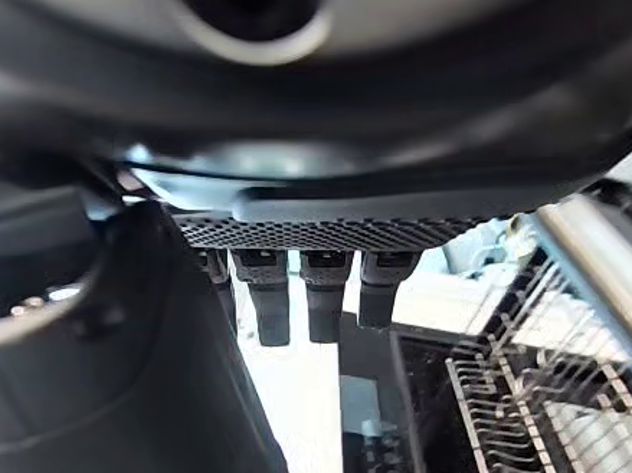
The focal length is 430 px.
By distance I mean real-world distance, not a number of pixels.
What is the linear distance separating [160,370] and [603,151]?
7.1 centimetres

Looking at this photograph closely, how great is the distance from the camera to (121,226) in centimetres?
6.0

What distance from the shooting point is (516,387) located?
62.5 centimetres

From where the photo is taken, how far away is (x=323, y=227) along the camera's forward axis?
0.09 m

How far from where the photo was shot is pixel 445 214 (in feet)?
0.26

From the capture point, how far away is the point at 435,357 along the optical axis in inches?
26.53

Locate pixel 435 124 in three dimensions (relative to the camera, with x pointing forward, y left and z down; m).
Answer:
(0.063, -0.017, -0.015)

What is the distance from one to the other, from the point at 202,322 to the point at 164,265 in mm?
11

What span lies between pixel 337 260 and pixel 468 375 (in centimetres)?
56.7

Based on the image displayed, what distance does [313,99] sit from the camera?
0.195ft

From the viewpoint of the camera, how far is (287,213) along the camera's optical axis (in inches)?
3.02

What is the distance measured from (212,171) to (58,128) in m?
0.02

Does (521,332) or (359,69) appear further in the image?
(521,332)

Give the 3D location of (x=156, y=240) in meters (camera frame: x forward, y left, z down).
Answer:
(0.063, 0.023, 0.001)

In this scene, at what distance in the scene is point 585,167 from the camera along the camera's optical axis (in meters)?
0.07

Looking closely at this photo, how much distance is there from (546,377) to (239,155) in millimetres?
691

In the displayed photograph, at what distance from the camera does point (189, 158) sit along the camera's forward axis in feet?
0.21

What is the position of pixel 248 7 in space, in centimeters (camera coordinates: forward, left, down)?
(5.2, 0.8, -2.5)

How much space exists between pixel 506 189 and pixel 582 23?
26 millimetres

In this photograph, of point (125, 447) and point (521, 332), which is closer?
point (125, 447)
